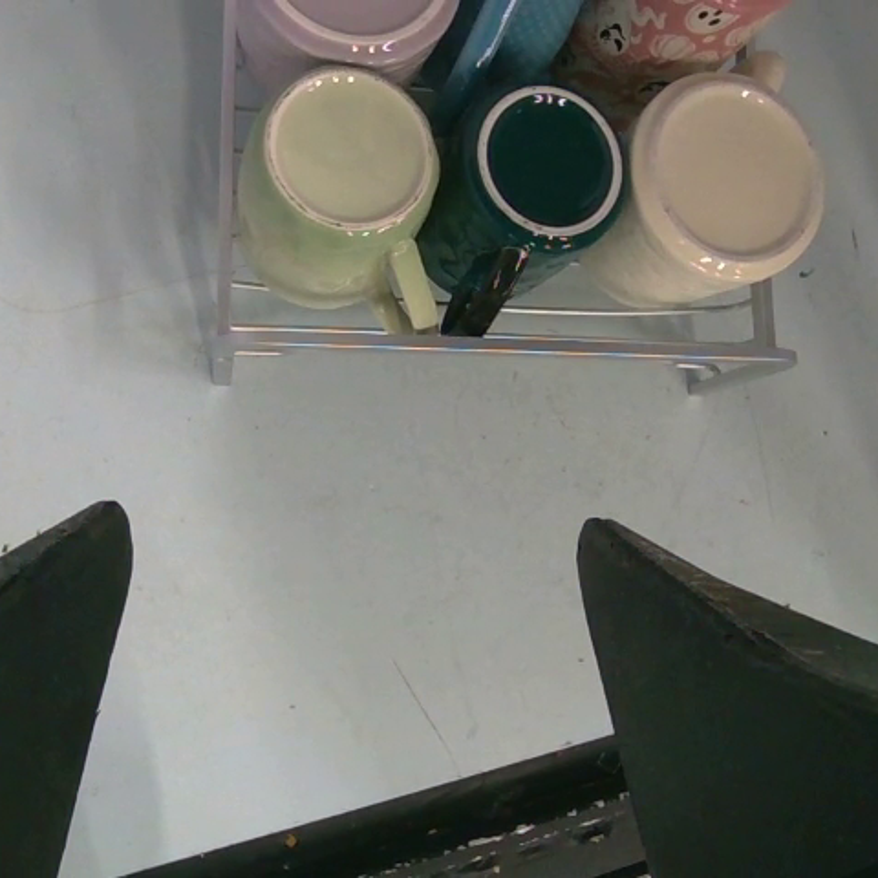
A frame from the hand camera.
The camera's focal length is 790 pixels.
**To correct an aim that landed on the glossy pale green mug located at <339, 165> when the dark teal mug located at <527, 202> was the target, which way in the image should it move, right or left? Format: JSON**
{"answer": "right"}

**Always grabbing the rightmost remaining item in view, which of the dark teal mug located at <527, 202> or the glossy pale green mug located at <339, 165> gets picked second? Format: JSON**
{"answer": "the glossy pale green mug"}

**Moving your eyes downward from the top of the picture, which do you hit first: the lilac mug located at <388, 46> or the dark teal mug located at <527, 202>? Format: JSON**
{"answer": "the lilac mug"}

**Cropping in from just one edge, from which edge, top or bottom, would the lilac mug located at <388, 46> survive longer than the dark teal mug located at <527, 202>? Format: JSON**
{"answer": "bottom"}

